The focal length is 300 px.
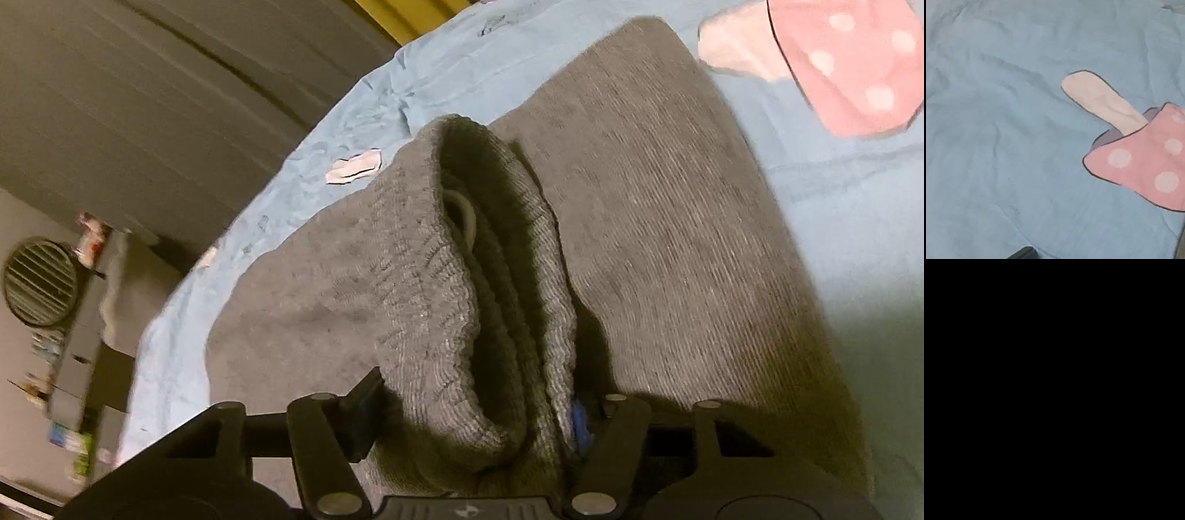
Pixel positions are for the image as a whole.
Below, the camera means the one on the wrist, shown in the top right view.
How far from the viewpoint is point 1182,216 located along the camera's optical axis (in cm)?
17.8

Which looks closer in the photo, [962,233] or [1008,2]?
[962,233]

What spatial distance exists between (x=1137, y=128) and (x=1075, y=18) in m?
0.18

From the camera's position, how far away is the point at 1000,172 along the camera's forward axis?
204mm

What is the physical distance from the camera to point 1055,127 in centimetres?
22.9

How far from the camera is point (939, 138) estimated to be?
8.87 inches

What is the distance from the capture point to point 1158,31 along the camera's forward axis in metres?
0.33

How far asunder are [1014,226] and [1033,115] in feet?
0.31

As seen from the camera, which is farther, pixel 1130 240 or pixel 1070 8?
pixel 1070 8

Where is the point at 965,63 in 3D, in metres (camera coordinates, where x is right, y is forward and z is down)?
(-0.096, 0.290, -0.070)

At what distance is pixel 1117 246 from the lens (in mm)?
167

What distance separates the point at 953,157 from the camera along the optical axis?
0.700 ft

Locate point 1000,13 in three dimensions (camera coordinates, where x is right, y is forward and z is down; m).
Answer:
(-0.077, 0.354, -0.151)

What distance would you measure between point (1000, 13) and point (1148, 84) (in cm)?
21.4

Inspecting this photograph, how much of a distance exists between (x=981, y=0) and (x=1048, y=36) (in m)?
0.14

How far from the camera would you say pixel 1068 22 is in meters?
0.33

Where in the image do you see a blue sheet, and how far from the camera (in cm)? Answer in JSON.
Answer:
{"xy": [959, 115], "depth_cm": 24.2}

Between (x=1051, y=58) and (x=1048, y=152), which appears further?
(x=1051, y=58)
